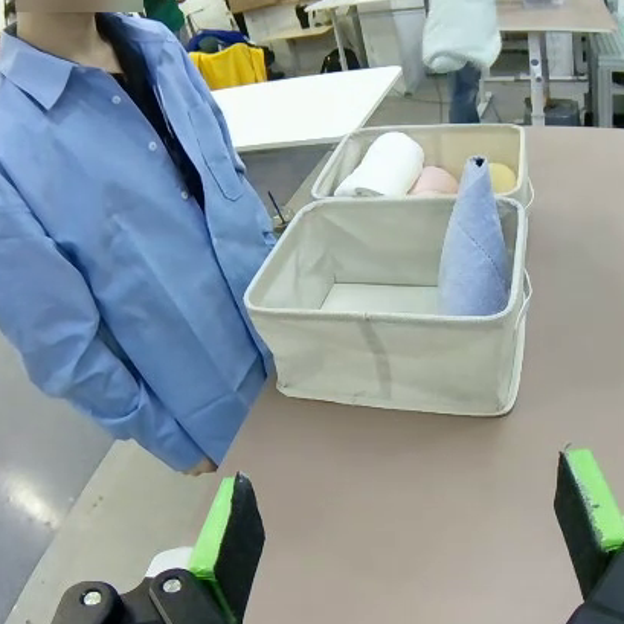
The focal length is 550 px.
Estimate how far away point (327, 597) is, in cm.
45.2
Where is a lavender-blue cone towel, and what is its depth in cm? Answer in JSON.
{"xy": [475, 243], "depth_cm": 57.8}
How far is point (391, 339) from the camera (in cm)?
53.2
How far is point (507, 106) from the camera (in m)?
3.157
